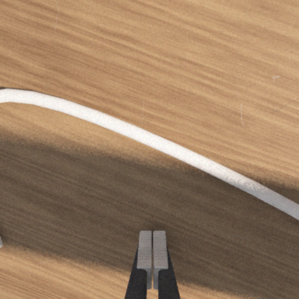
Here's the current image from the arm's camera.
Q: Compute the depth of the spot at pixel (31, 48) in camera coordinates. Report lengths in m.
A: 0.08 m or so.
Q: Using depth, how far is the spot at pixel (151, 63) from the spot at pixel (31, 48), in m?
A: Around 0.05 m.
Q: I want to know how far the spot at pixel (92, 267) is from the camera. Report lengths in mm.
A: It's roughly 120 mm from the lens.
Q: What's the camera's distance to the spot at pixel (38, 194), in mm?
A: Around 109 mm.
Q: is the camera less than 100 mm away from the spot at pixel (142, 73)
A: yep
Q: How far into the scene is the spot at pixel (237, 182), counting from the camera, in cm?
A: About 8 cm.
